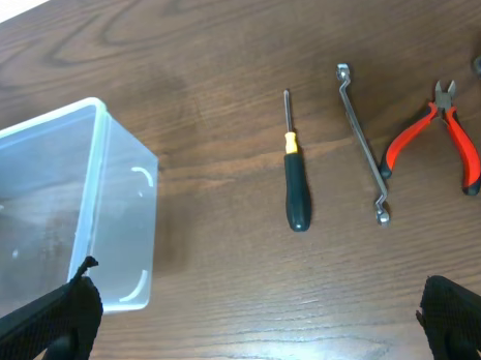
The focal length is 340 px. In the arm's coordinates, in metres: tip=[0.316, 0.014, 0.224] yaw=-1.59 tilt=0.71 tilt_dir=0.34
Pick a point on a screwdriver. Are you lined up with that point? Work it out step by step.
Screwdriver: pixel (298, 198)
Going straight down, the gripper lands at: (330, 274)
Gap right in the picture ≈ -0.026 m
Gap up in the picture ≈ 0.071 m
Picture right, in the arm's axes = (cos(yaw), sin(yaw)) = (cos(-1.59), sin(-1.59)) = (-0.019, -1.000)
Picture up, in the arm's axes = (-sin(yaw), cos(yaw)) = (1.000, -0.019)
Move = gap right × picture right + gap up × picture up = -0.026 × (-0.019, -1.000) + 0.071 × (1.000, -0.019) = (0.071, 0.025) m
Target = tip + move = (0.316, 0.014) + (0.071, 0.025) = (0.387, 0.039) m
Length of the move = √(0.071² + 0.025²) = 0.075 m
Lined up (within 0.02 m)? 0.075 ≥ 0.02, so no
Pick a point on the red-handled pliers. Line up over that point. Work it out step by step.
Red-handled pliers: pixel (443, 105)
Going straight down, the gripper lands at: (330, 274)
Gap right in the picture ≈ 0.107 m
Gap up in the picture ≈ 0.151 m
Picture right, in the arm's axes = (cos(yaw), sin(yaw)) = (cos(-1.59), sin(-1.59)) = (-0.019, -1.000)
Picture up, in the arm's axes = (-sin(yaw), cos(yaw)) = (1.000, -0.019)
Move = gap right × picture right + gap up × picture up = 0.107 × (-0.019, -1.000) + 0.151 × (1.000, -0.019) = (0.149, -0.110) m
Target = tip + move = (0.316, 0.014) + (0.149, -0.110) = (0.465, -0.096) m
Length of the move = √(0.149² + (-0.110)²) = 0.185 m
Already lined up (within 0.02 m)? 0.185 ≥ 0.02, so no
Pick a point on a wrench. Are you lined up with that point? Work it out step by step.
Wrench: pixel (341, 68)
Going straight down, the gripper lands at: (330, 274)
Gap right in the picture ≈ 0.020 m
Gap up in the picture ≈ 0.200 m
Picture right, in the arm's axes = (cos(yaw), sin(yaw)) = (cos(-1.59), sin(-1.59)) = (-0.019, -1.000)
Picture up, in the arm's axes = (-sin(yaw), cos(yaw)) = (1.000, -0.019)
Move = gap right × picture right + gap up × picture up = 0.020 × (-0.019, -1.000) + 0.200 × (1.000, -0.019) = (0.200, -0.024) m
Target = tip + move = (0.316, 0.014) + (0.200, -0.024) = (0.516, -0.010) m
Length of the move = √(0.200² + (-0.024)²) = 0.201 m
Lined up (within 0.02 m)? 0.201 ≥ 0.02, so no
